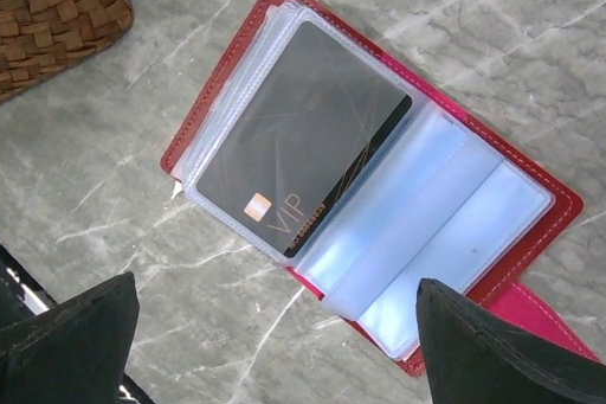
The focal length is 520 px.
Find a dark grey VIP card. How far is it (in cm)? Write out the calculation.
Location: (323, 113)
Opposite edges: (240, 223), (360, 60)
Size in the image = sqrt((360 - 240)^2 + (223 - 60)^2) = 202 px
Actual size ≈ 8.5 cm
Distance from the camera = focal length * actual size / size in the image = 520 * 8.5 / 202 = 21.9 cm
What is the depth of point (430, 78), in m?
0.213
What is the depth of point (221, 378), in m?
0.271
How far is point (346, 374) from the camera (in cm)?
24.9
